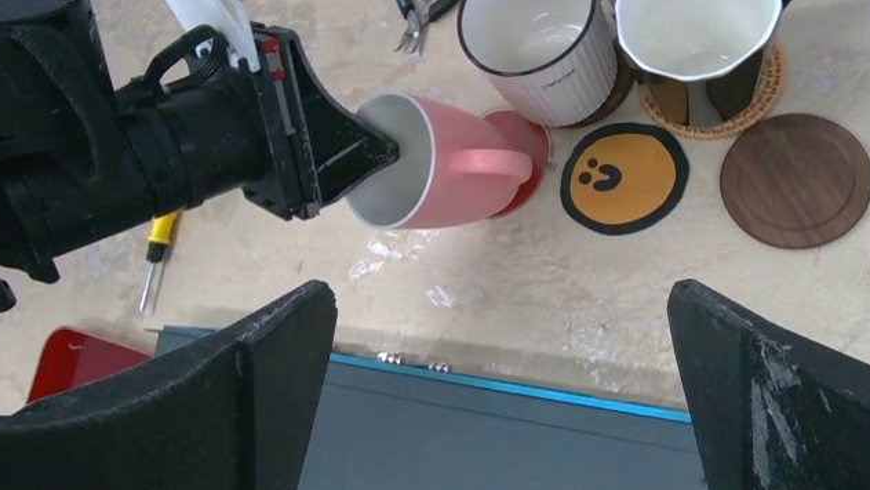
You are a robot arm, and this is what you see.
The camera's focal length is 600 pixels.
Which vertical edge of the frame is not the closest one to the cork coaster near <738, 129>, left or right? Format: JSON -> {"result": "left"}
Is a rightward sweep from the image centre the one that risks meeting the cork coaster near <738, 129>? Format: JSON -> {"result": "yes"}
If the photo were a map with north at the top, would the white mug near <531, 22> be south of the salmon mug near <454, 178>? Format: JSON -> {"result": "no"}
Once the picture is rotated 180 degrees, which would have the larger top-origin y pixel value, the salmon mug near <454, 178> or the white mug near <531, 22>? Format: JSON -> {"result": "the white mug"}
